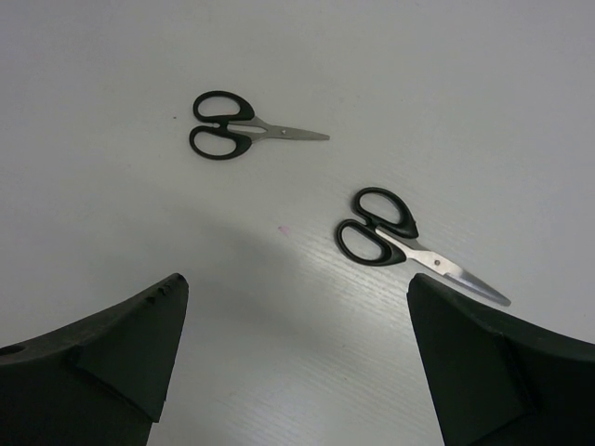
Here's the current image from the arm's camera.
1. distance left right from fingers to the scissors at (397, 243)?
Right 8.1 cm
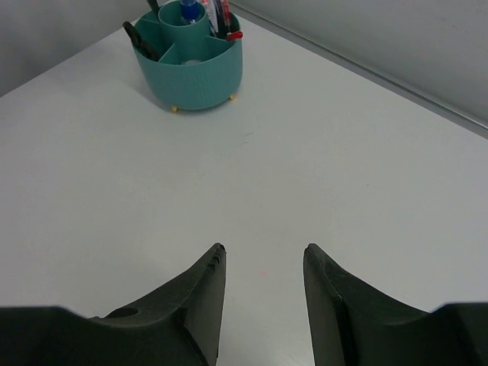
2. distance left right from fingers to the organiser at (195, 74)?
Left 8.9 cm
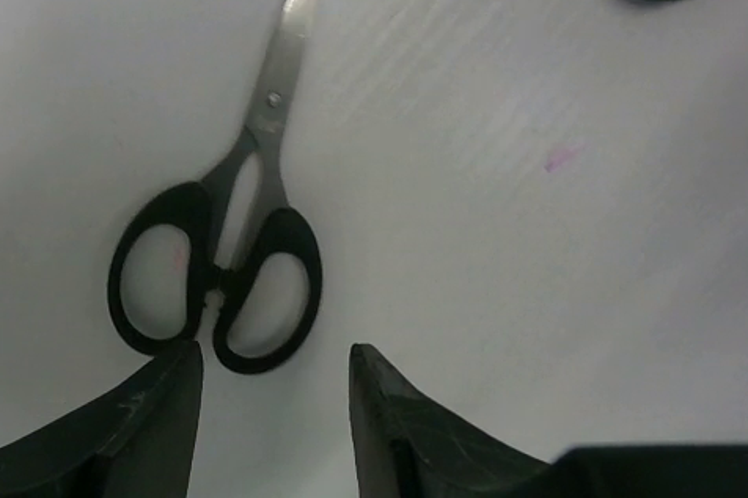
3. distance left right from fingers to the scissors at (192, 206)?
Left 2.1 cm
